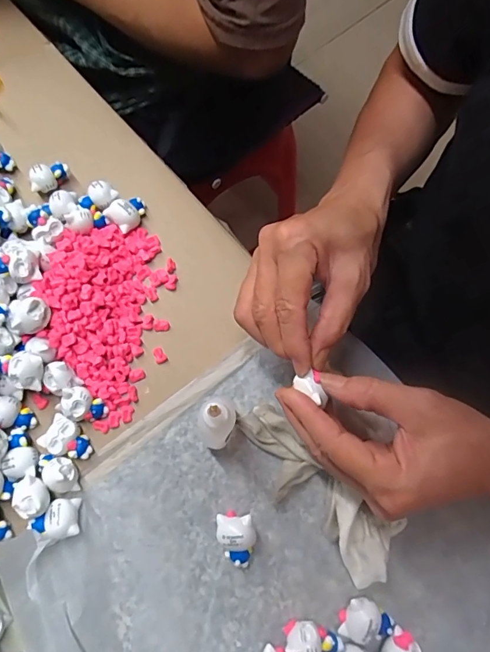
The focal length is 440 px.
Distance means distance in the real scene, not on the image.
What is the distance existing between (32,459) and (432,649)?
0.949 feet

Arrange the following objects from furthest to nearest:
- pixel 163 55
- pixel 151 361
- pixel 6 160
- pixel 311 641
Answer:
pixel 163 55 → pixel 6 160 → pixel 151 361 → pixel 311 641

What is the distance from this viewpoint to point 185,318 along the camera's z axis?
34.3cm

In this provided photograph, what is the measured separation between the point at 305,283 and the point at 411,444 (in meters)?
0.10

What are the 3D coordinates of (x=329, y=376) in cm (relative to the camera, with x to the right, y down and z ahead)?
(4.9, 3.0, 26.0)

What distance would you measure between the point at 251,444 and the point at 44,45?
16.62 inches

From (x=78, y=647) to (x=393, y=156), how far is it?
0.39m

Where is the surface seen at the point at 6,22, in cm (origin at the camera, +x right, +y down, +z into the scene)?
(-23.1, -29.3, 42.5)

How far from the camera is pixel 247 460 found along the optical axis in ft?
1.02

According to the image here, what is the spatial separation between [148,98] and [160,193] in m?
0.19

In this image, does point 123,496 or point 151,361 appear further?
point 151,361

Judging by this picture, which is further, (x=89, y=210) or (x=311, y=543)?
(x=89, y=210)

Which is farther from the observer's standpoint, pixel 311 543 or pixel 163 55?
pixel 163 55

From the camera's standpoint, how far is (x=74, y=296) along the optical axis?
1.045ft

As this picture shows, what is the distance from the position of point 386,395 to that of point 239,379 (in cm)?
11.7

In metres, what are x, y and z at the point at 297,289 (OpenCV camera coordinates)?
(0.029, -0.020, 0.250)

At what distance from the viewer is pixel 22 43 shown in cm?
42.5

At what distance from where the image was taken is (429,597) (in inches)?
11.33

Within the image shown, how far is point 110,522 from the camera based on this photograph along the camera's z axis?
29.4 cm

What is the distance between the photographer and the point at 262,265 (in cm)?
26.7

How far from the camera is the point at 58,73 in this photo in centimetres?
42.1

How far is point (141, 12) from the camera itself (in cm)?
38.8

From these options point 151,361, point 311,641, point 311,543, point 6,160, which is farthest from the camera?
point 6,160
